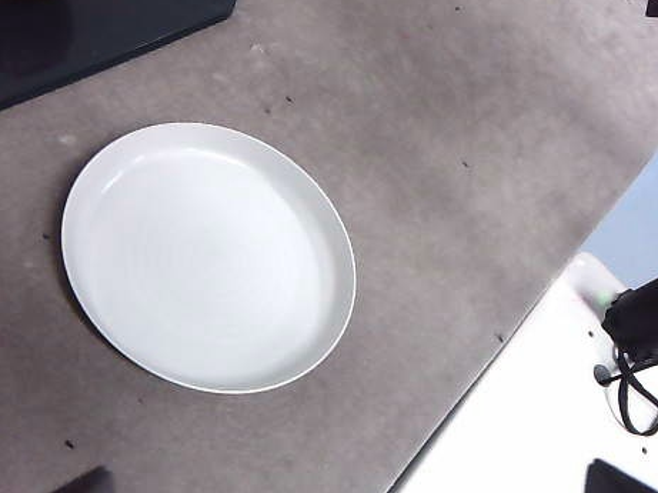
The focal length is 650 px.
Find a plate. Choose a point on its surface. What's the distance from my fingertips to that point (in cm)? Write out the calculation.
Where the fingertips would meet: pixel (357, 480), depth ≈ 12.3 cm
Plate: pixel (209, 256), depth ≈ 42.0 cm
Ahead = object depth - fingertip depth = 42.0 - 12.3 = 29.7 cm
Right of the fingertips ≈ -9.4 cm
Down from the fingertips ≈ -7.4 cm
Distance = √(ahead² + right² + down²) = √(29.7² + (-9.4)² + (-7.4)²) = 32.0 cm
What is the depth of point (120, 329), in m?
0.38
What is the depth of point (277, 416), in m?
0.41
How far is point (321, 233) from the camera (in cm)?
46.2
